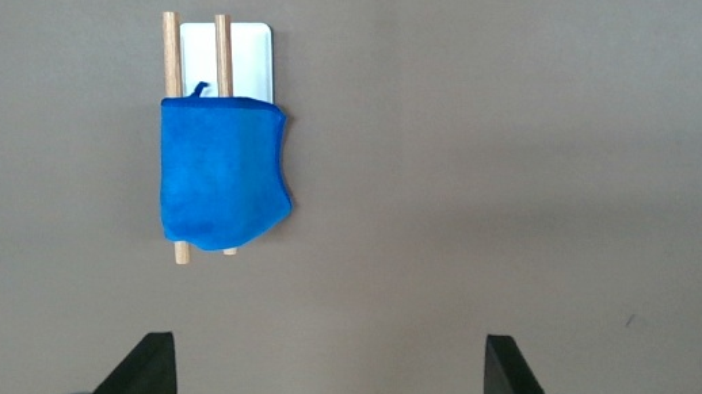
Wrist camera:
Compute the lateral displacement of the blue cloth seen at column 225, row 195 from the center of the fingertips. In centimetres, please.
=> Left 12.8cm.
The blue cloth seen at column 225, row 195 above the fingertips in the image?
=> Yes.
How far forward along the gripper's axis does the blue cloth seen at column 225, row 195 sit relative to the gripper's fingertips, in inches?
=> Approx. 14.3in.
